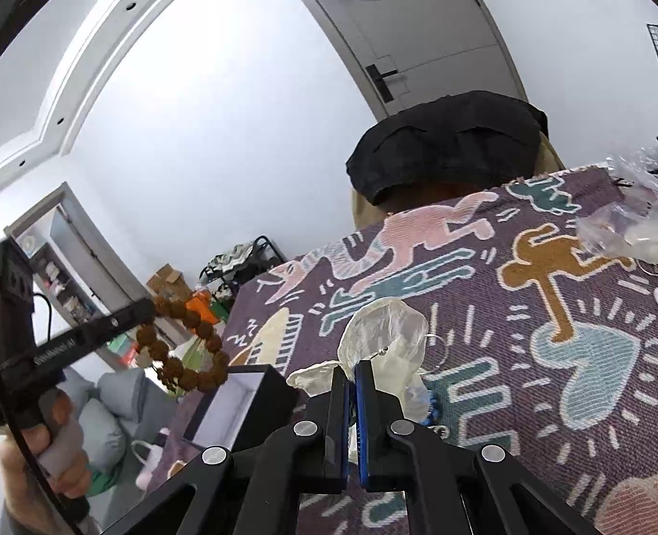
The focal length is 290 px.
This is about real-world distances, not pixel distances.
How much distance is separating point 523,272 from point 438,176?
383 mm

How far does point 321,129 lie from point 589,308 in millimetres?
1628

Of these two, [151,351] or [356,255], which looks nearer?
[151,351]

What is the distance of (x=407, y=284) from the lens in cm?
38.0

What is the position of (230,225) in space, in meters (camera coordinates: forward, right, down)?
(2.038, -0.713, -0.315)

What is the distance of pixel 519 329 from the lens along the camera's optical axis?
233 millimetres

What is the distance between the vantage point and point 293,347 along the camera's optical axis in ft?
1.329

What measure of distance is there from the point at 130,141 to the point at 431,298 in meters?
2.396

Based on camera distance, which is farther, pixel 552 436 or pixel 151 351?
pixel 151 351

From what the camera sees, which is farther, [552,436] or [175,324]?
[175,324]

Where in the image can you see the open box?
[236, 405]

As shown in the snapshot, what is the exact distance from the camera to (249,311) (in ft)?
1.877

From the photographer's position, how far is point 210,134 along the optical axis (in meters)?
1.662

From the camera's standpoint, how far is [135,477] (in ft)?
3.045

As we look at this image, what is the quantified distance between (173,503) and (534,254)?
15.15 inches

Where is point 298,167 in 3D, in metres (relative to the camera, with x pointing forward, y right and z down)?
(1.723, -0.192, -0.613)

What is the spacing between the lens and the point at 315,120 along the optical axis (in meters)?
1.539

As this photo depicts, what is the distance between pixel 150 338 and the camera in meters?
0.202

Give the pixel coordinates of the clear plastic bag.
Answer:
[385,335]
